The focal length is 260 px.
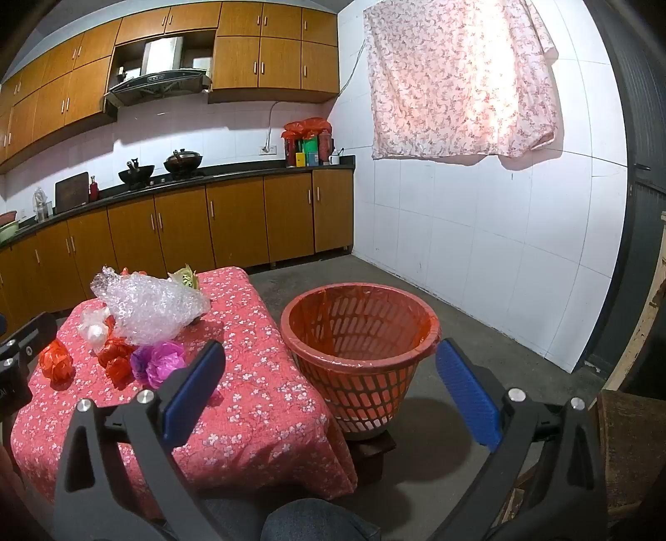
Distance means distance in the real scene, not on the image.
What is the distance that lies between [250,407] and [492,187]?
1271 mm

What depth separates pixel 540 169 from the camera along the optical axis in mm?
755

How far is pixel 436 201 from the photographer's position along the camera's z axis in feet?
4.408

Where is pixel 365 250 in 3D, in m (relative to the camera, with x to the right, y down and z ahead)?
(0.279, -0.169, 2.088)

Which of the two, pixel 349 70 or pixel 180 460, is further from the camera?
pixel 349 70

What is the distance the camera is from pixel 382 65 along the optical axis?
1.347 meters

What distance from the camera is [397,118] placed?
140.2 cm

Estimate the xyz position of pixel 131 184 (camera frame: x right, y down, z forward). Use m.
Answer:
(-1.505, -0.656, 1.407)

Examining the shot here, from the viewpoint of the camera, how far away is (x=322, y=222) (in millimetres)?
2025

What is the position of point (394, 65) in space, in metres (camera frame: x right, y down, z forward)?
(0.414, -1.348, 1.242)

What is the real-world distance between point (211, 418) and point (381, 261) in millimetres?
1799

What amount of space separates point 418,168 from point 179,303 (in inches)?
57.28

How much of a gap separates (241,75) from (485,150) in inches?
70.57

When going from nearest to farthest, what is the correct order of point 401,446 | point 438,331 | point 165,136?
point 438,331 < point 401,446 < point 165,136

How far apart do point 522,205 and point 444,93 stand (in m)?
0.723

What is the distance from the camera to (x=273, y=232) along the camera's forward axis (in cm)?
186.5

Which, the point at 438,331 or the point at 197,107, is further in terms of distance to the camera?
the point at 197,107

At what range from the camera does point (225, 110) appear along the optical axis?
181.3cm

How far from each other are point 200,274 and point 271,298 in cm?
94.1

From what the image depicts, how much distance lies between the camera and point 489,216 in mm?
1056

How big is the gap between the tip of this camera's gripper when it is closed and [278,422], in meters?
0.183

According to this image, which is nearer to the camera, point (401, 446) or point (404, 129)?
point (401, 446)

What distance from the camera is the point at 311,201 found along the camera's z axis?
6.313ft

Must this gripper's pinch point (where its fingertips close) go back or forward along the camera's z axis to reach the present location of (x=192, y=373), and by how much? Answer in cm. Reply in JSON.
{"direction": "back", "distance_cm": 4.8}

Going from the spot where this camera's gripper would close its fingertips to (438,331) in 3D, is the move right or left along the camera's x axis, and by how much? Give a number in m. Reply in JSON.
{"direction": "right", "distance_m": 0.175}

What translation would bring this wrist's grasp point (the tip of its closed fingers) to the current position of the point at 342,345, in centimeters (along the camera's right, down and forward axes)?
(2.5, 14.0, 46.6)

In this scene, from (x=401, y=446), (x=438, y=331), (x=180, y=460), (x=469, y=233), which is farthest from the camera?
(x=469, y=233)
